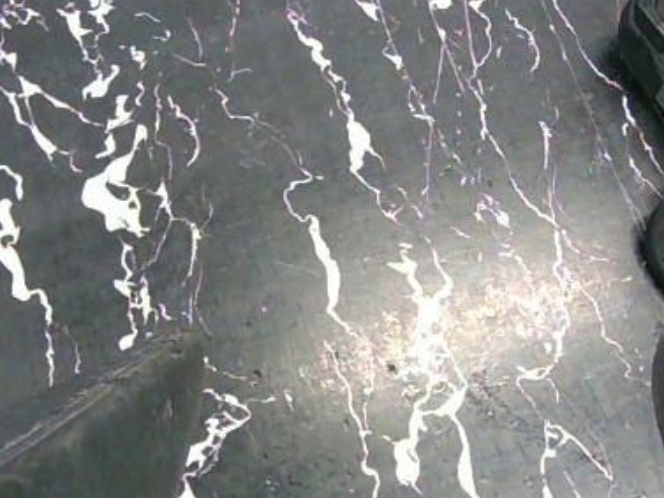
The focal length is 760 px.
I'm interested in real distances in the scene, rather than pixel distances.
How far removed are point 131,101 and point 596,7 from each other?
0.854 ft

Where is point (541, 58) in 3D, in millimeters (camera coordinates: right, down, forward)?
(117, -106, 412)

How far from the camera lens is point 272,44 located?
418 millimetres

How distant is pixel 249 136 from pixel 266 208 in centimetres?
4.0

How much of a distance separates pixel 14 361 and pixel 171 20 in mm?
191

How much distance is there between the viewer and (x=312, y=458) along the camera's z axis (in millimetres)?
358

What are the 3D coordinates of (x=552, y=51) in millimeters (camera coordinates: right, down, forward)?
(123, -110, 413)

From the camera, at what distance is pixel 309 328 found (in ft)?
1.23

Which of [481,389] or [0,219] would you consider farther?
[0,219]

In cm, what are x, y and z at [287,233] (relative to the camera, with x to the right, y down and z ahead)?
(-2.1, -0.8, 38.8)

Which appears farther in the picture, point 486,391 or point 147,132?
point 147,132

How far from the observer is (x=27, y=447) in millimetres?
94

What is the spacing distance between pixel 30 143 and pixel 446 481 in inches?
10.43

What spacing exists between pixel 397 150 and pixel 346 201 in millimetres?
39

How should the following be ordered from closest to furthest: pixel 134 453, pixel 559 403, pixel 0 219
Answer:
pixel 134 453, pixel 559 403, pixel 0 219

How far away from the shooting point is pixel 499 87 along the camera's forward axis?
1.337 feet

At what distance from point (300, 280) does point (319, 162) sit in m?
0.06

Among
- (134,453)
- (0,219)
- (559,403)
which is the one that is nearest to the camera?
(134,453)

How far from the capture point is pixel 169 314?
379mm

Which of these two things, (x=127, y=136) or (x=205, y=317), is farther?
(x=127, y=136)

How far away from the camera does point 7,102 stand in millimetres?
411

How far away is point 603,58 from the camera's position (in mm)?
411

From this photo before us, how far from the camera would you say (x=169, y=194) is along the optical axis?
395mm
